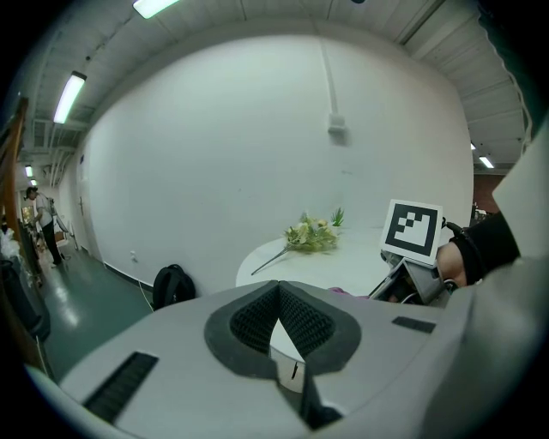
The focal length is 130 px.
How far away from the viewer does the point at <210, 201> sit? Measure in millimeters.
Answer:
711 millimeters.
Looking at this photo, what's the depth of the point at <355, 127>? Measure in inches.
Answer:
22.8 inches.
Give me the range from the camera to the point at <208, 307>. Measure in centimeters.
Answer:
6.5 centimeters.
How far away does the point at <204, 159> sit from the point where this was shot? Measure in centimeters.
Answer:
66.3 centimeters.
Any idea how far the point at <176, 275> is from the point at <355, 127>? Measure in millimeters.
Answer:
1462 millimeters.
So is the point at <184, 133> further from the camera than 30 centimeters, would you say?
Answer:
Yes.
